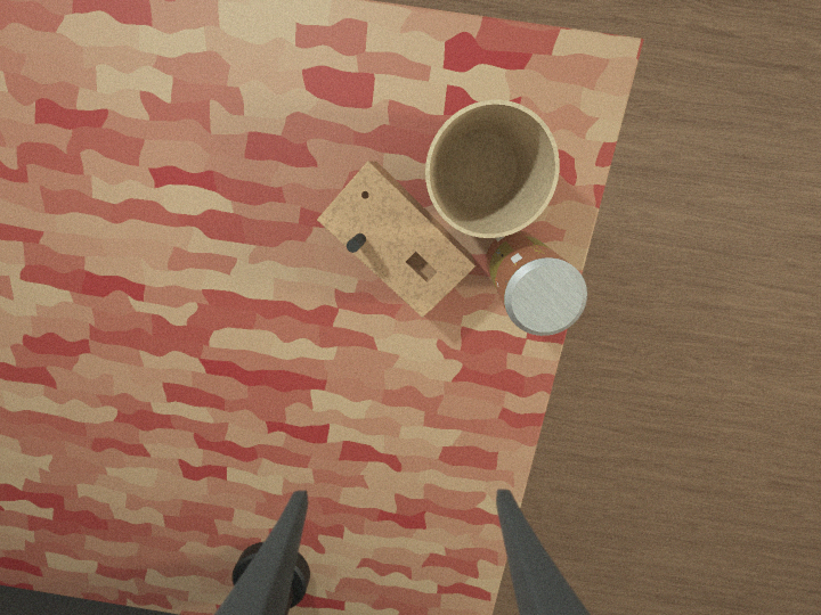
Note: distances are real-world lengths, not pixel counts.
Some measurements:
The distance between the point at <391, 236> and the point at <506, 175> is 12 cm.
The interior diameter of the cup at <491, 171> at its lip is 8 cm.
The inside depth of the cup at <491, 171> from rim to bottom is 10 cm.
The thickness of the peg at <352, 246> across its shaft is 1 cm.
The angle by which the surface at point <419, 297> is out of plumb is 90°.
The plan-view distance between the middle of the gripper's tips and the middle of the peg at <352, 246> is 6 cm.
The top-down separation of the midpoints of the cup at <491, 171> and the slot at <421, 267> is 9 cm.
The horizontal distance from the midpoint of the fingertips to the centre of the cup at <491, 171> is 7 cm.
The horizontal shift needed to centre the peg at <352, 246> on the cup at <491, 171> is 11 cm.
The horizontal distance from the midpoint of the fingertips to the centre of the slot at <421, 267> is 2 cm.
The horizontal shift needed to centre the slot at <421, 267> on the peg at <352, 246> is 6 cm.
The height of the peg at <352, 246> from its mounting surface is 3 cm.
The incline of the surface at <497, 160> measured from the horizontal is 0°.
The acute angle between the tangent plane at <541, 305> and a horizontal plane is 0°.
